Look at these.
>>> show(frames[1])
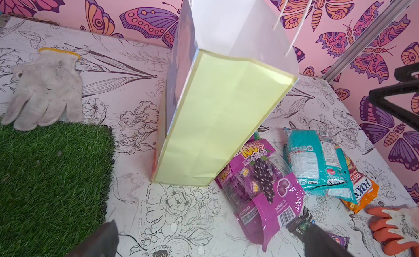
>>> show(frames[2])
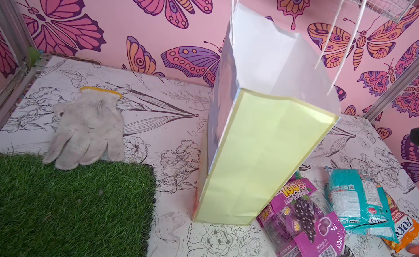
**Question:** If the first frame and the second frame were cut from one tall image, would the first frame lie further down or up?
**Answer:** down

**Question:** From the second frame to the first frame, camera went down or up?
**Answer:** down

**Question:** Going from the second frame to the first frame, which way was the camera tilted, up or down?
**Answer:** down

